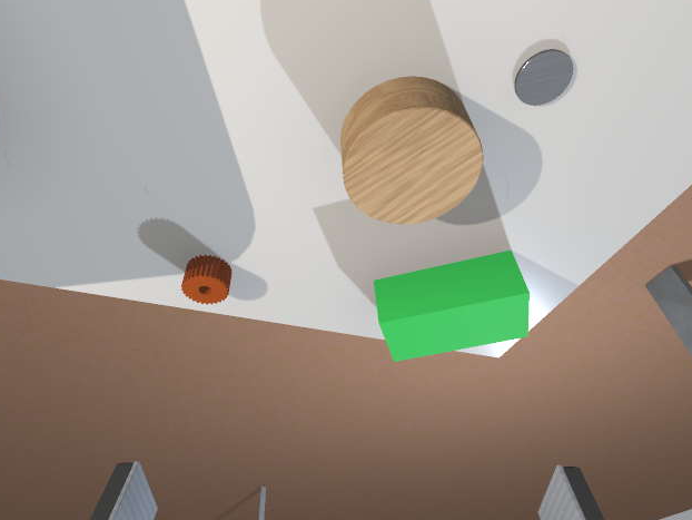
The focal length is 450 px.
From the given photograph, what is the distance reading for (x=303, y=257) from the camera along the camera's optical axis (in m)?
0.253

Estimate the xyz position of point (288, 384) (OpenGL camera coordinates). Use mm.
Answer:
(-258, -561, -2004)

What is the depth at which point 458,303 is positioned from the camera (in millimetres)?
243

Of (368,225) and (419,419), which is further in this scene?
(419,419)

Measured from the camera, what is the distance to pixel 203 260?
0.245 metres

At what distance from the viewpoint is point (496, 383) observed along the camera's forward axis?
2.097 metres

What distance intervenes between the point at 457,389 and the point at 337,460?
1.046 meters

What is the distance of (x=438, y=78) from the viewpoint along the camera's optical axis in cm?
18.1

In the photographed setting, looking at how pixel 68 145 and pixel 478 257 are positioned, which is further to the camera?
pixel 478 257

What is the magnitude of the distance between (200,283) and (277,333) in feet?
4.921

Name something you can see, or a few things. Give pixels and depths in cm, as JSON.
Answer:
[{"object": "gear", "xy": [207, 280], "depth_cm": 24.0}, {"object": "coin", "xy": [543, 77], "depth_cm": 18.1}, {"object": "cylinder", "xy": [409, 150], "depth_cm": 17.5}, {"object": "block", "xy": [453, 306], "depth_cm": 24.3}]

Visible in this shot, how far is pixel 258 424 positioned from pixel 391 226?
2285mm

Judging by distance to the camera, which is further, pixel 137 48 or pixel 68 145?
pixel 68 145

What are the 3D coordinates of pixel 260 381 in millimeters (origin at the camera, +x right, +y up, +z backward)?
(-376, -537, -1969)

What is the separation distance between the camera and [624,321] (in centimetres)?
176.5

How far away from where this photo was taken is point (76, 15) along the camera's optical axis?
15.7 cm

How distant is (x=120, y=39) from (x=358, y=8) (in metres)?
0.088

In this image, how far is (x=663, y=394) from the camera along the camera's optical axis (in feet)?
7.476
